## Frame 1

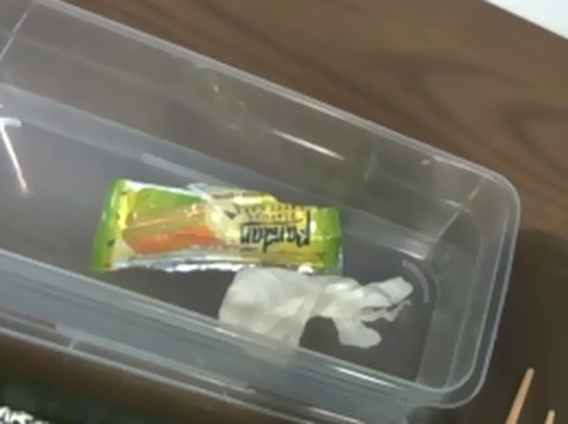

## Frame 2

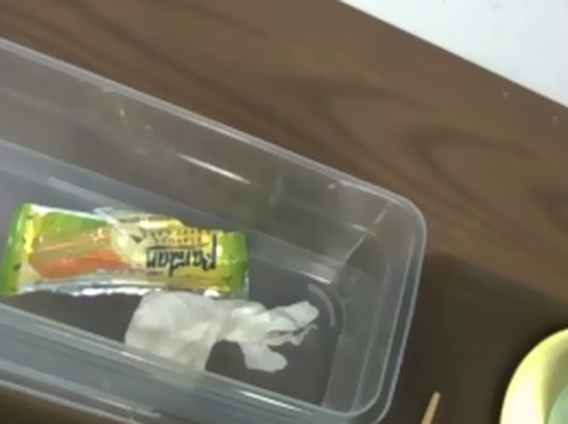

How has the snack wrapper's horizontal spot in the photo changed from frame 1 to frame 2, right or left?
left

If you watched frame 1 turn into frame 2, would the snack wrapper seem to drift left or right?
left

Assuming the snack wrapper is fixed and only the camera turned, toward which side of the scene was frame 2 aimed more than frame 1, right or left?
right

